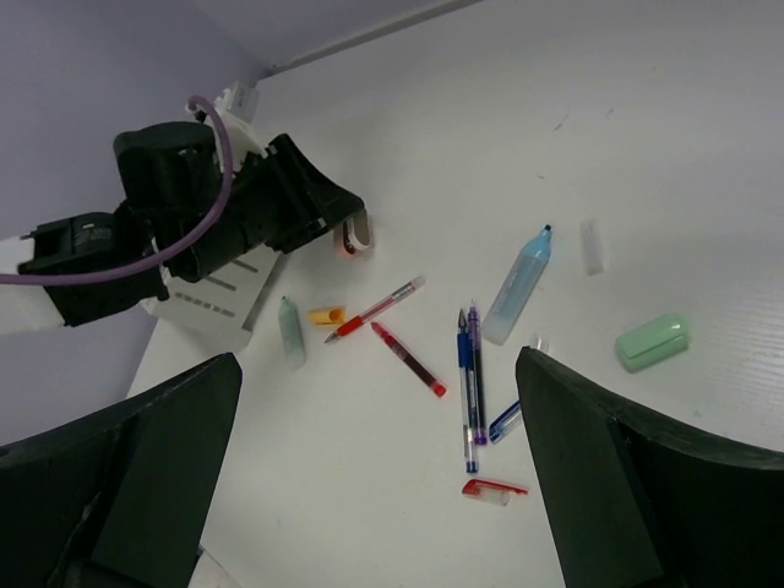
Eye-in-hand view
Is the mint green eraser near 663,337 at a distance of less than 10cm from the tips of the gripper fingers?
No
